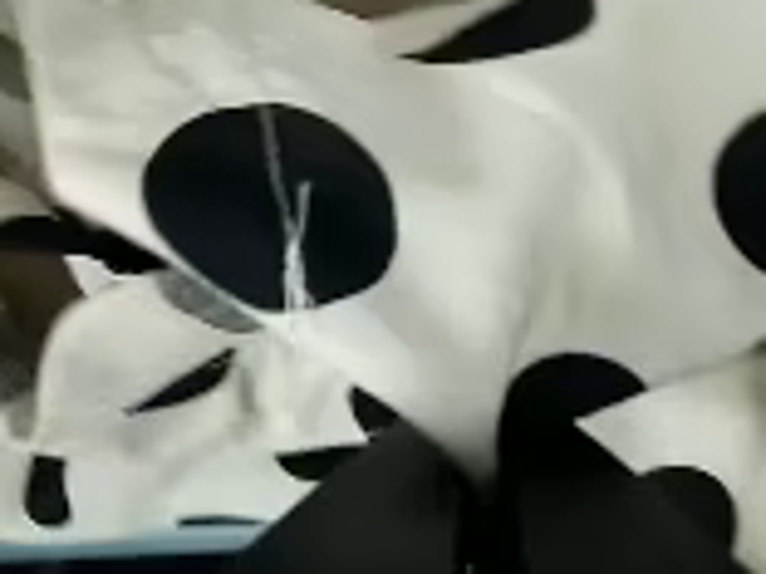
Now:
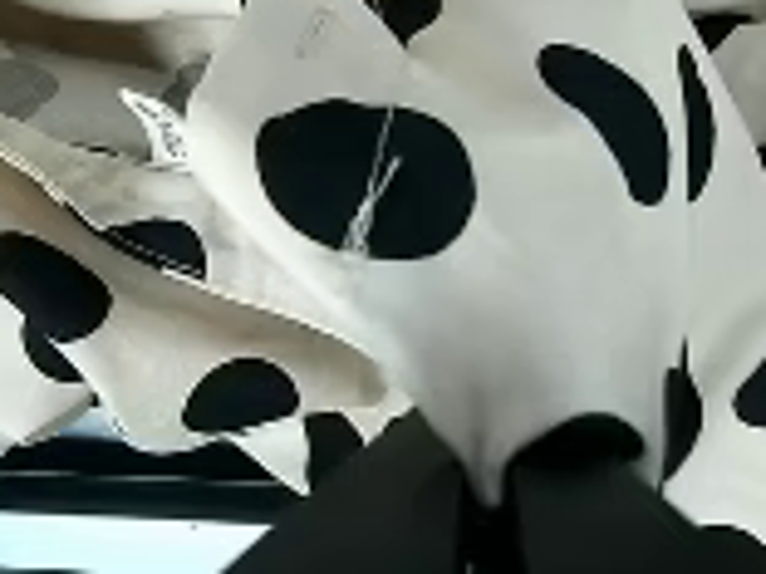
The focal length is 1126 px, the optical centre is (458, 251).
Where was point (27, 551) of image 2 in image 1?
out of view
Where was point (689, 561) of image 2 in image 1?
on the gripper
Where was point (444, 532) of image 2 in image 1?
on the gripper
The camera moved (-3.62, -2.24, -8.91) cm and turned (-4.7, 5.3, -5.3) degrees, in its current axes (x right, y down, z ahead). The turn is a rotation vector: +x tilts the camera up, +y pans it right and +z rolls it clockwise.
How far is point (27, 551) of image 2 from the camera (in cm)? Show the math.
Match in image 1: out of view, so can't triangulate
Depth ≈ 42.3 cm
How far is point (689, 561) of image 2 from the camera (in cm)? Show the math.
Match in image 1: it moves with the camera, so can't triangulate
Depth ≈ 13.2 cm
